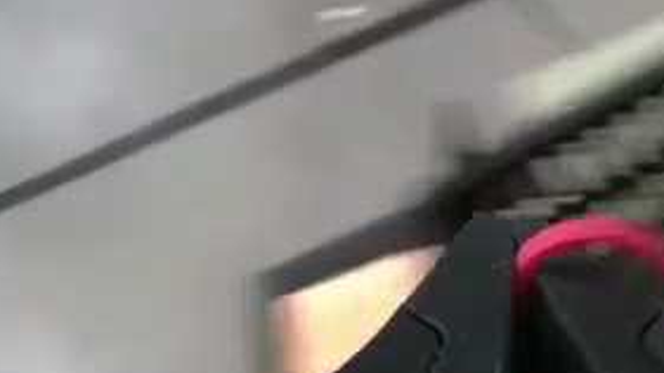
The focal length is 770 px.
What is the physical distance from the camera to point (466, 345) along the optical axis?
68 millimetres

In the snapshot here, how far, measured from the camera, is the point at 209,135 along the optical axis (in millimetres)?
1871

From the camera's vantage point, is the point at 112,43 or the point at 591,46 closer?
the point at 591,46

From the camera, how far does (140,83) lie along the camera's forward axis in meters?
2.109

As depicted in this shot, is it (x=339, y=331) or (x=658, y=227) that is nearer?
(x=658, y=227)

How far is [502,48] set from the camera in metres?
1.516

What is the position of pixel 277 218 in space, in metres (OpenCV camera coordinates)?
(-0.106, 0.064, 1.642)

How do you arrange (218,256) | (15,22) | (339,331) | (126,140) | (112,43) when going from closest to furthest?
1. (339,331)
2. (218,256)
3. (126,140)
4. (112,43)
5. (15,22)

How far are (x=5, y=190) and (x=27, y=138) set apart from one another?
0.161m

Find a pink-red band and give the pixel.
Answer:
[596,234]

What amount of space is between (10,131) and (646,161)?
2376 mm

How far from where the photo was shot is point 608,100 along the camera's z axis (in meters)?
0.156

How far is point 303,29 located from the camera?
6.106 ft

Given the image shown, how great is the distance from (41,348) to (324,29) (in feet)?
3.154

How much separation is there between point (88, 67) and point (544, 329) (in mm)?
2335

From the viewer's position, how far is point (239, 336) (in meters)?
1.555

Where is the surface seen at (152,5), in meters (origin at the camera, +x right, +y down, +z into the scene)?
(-0.506, -0.522, 2.252)

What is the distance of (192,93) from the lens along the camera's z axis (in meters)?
1.972
